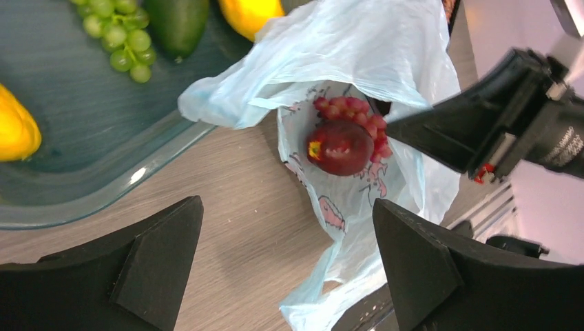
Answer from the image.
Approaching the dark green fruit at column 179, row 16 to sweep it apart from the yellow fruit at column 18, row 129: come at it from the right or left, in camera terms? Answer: left
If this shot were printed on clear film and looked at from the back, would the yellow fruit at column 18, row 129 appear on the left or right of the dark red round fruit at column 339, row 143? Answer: right
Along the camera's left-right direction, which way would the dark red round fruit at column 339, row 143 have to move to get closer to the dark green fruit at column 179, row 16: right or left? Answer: left
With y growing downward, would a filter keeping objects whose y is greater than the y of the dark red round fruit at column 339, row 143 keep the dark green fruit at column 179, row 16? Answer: no
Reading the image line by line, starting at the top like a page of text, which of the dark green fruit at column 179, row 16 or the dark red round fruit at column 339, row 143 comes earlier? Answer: the dark green fruit
